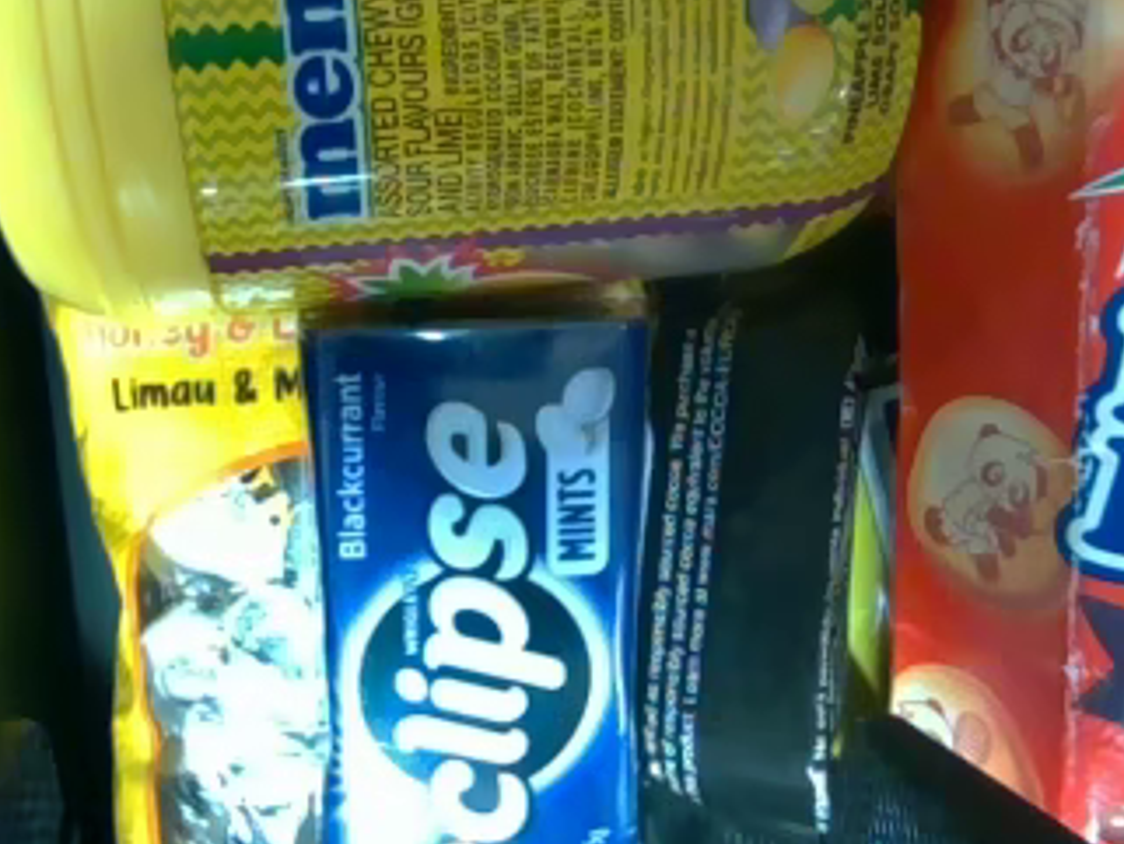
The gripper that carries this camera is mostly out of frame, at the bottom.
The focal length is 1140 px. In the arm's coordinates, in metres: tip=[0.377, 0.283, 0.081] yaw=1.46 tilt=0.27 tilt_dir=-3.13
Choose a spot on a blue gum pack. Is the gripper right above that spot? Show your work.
Blue gum pack: pixel (484, 414)
Spot straight below the gripper: (442, 654)
Offset right in the picture ≈ 0.005 m
Offset up in the picture ≈ 0.028 m
Picture right, in the arm's axes = (cos(yaw), sin(yaw)) = (cos(1.46), sin(1.46)) = (0.111, 0.994)
Picture up, in the arm's axes = (-sin(yaw), cos(yaw)) = (-0.994, 0.111)
Move = offset right × picture right + offset up × picture up = 0.005 × (0.111, 0.994) + 0.028 × (-0.994, 0.111) = (-0.027, 0.008) m
New position = tip + move = (0.377, 0.283) + (-0.027, 0.008) = (0.350, 0.291) m
Length of the move = √((-0.027)² + 0.008²) = 0.028 m
Lined up (within 0.02 m)? 0.028 ≥ 0.02, so no
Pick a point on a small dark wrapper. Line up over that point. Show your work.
Small dark wrapper: pixel (765, 334)
Spot straight below the gripper: (442, 654)
Offset right in the picture ≈ 0.037 m
Offset up in the picture ≈ 0.036 m
Picture right, in the arm's axes = (cos(yaw), sin(yaw)) = (cos(1.46), sin(1.46)) = (0.111, 0.994)
Picture up, in the arm's axes = (-sin(yaw), cos(yaw)) = (-0.994, 0.111)
Move = offset right × picture right + offset up × picture up = 0.037 × (0.111, 0.994) + 0.036 × (-0.994, 0.111) = (-0.032, 0.041) m
New position = tip + move = (0.377, 0.283) + (-0.032, 0.041) = (0.345, 0.324) m
Length of the move = √((-0.032)² + 0.041²) = 0.052 m
Already lined up (within 0.02 m)? 0.052 ≥ 0.02, so no
